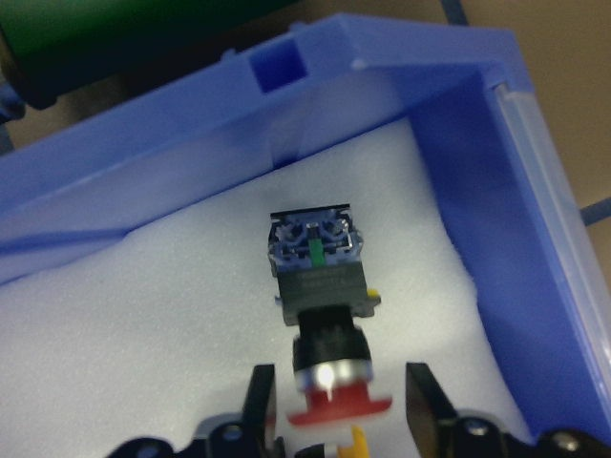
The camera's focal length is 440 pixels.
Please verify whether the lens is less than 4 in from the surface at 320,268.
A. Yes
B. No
B.
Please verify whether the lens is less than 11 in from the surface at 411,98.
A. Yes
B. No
A.
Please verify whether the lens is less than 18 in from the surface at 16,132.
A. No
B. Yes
B.
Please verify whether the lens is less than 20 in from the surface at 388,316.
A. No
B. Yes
B.
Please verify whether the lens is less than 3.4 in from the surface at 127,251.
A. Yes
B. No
B.
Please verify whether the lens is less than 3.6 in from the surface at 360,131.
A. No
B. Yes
A.
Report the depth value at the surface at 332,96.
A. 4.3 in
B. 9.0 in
A.
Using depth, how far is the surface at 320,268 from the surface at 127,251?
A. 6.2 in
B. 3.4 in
B.
